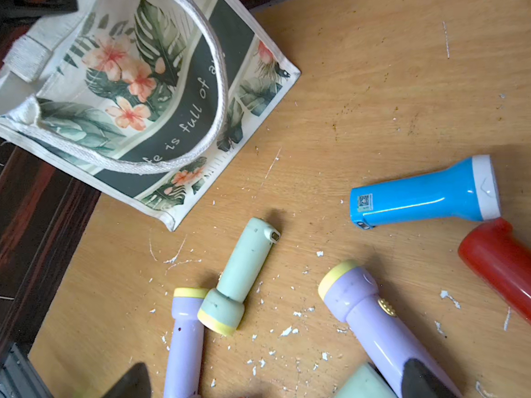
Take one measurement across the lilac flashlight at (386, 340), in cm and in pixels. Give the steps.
Physical size ≈ 3.6 cm
Edge pixels: (368, 355), (406, 325)
Apparent size = √((406 − 368)² + (355 − 325)²) = 48 px
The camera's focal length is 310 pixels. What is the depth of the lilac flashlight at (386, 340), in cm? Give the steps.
Depth = focal length × physical size / apparent size = 310 × 3.6 / 48 = 23.2 cm
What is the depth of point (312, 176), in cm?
36.1
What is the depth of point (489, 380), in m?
0.21
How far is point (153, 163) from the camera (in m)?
0.37
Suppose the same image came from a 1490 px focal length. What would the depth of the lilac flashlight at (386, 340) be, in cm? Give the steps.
Depth = focal length × physical size / apparent size = 1490 × 3.6 / 48 = 111.8 cm
